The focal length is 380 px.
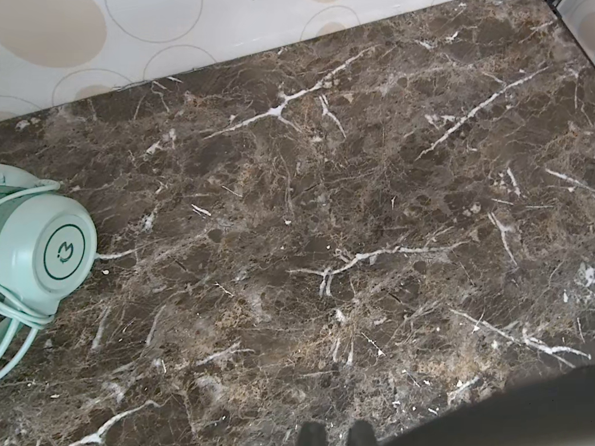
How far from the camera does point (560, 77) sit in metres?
0.555

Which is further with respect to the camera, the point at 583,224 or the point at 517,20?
the point at 517,20

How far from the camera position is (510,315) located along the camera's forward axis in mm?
433

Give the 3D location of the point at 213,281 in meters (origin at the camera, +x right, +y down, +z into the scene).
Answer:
(-0.093, 0.062, 0.443)

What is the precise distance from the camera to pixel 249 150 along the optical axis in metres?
0.501

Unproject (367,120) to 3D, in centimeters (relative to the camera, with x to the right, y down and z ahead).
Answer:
(9.8, -13.1, 52.1)

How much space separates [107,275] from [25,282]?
0.288 ft

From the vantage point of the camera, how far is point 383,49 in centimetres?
56.4

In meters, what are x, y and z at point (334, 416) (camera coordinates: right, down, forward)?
(0.040, 0.189, 0.396)

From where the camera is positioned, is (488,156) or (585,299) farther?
(488,156)

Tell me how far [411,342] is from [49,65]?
0.512 meters

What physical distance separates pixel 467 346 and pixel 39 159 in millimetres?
544

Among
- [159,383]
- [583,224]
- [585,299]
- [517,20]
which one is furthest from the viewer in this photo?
[517,20]

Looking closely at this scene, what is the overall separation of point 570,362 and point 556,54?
0.439m

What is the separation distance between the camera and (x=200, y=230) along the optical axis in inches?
18.24

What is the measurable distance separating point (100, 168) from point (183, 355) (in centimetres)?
23.5

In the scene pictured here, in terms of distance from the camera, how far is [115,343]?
1.379ft

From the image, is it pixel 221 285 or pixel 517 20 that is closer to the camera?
pixel 221 285

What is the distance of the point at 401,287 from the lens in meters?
0.443

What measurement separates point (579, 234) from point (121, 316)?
0.564 metres

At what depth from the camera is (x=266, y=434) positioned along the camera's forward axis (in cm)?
39.1

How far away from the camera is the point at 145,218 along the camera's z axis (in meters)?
0.468

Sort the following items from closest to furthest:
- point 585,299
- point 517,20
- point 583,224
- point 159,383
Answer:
point 159,383, point 585,299, point 583,224, point 517,20
